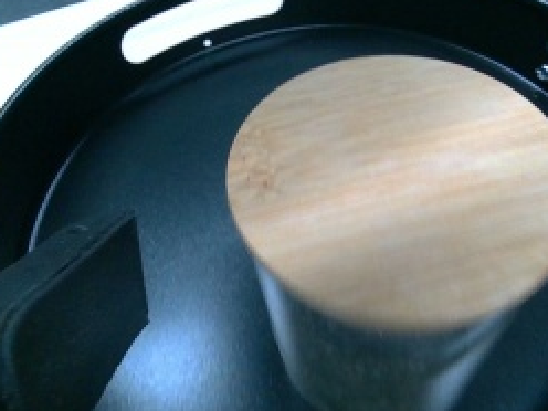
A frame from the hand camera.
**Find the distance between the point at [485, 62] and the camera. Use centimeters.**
23.8cm

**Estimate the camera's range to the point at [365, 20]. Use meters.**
0.265m

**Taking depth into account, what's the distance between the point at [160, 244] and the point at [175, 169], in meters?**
0.040m

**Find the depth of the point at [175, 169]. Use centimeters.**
22.1cm

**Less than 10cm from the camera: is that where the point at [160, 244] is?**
nope

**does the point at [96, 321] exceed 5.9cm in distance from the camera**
yep

